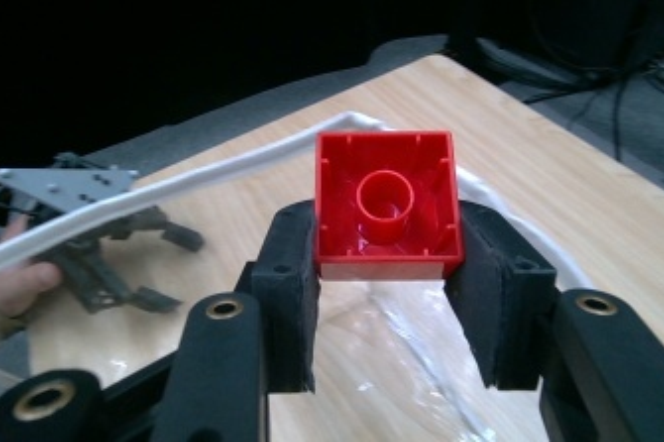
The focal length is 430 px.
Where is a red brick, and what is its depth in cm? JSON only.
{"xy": [385, 203], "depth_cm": 10.8}
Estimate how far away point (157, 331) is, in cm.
38.0
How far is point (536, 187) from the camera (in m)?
0.457
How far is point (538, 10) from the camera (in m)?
1.554
